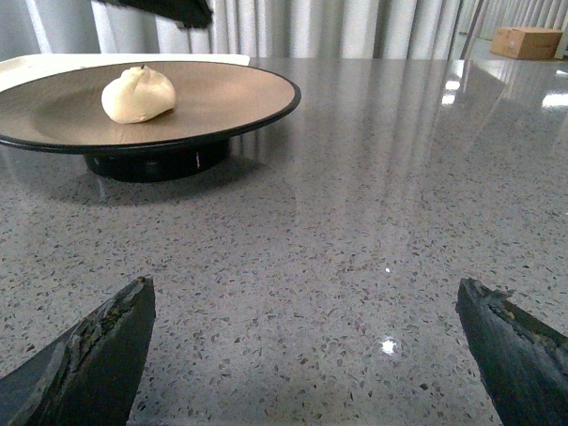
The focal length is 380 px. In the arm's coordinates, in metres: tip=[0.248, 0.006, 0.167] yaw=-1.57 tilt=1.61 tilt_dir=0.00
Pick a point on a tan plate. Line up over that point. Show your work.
Tan plate: pixel (53, 114)
Where the gripper would land: (296, 394)
Offset right in the picture ≈ -0.170 m
Offset up in the picture ≈ 0.203 m
Picture right, in the arm's axes = (cos(yaw), sin(yaw)) = (cos(-1.57), sin(-1.57)) = (0.001, -1.000)
Picture up, in the arm's axes = (-sin(yaw), cos(yaw)) = (1.000, 0.001)
Move = offset right * picture right + offset up * picture up = -0.170 * (0.001, -1.000) + 0.203 * (1.000, 0.001) = (0.203, 0.170) m
Target = tip + move = (0.248, 0.006) + (0.203, 0.170) = (0.451, 0.176) m
Distance to move = sqrt(0.203^2 + 0.170^2) = 0.265 m
Already lined up (within 0.02 m)? 0.265 >= 0.02, so no
